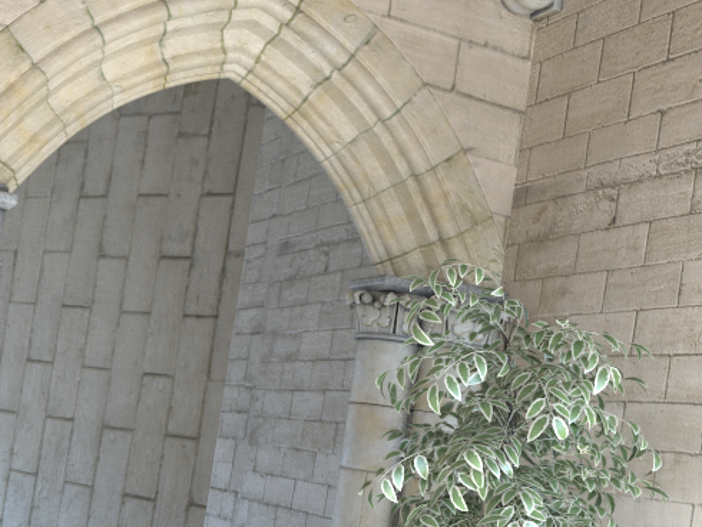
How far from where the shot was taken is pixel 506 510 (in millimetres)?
2899

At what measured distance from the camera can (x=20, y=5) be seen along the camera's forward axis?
3.82 meters

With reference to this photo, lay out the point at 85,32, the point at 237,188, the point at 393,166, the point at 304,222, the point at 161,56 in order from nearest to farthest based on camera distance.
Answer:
the point at 85,32 → the point at 161,56 → the point at 393,166 → the point at 304,222 → the point at 237,188

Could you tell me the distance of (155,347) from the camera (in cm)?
704

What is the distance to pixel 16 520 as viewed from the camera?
7.40 m

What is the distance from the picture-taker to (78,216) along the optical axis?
7.62m

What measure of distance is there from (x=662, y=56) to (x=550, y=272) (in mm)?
756

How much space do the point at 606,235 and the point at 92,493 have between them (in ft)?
13.3

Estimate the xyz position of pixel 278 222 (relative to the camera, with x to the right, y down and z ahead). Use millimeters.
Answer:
(-368, -204, 6463)

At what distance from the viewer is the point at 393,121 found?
4367 millimetres

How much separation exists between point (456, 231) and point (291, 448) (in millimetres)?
1765

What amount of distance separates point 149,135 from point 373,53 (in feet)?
10.8

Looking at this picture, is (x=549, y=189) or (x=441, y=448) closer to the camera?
(x=441, y=448)

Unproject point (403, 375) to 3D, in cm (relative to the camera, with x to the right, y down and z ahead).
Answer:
(13, 28, 318)

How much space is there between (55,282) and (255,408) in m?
2.00

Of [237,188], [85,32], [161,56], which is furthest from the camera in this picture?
[237,188]

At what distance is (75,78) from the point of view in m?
4.01

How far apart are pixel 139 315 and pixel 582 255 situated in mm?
3612

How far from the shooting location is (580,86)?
434 cm

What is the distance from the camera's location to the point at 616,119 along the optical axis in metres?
4.12

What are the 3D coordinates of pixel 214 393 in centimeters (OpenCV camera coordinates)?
(-73, 69, 673)

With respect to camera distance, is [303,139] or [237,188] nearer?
[303,139]
